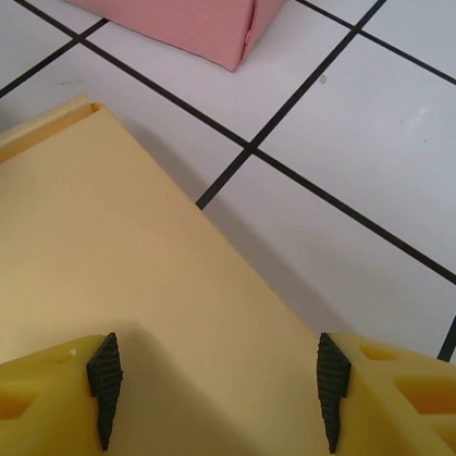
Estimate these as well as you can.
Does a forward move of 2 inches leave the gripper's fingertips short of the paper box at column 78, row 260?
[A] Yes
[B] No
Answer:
B
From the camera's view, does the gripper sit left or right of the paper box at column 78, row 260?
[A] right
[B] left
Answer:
A
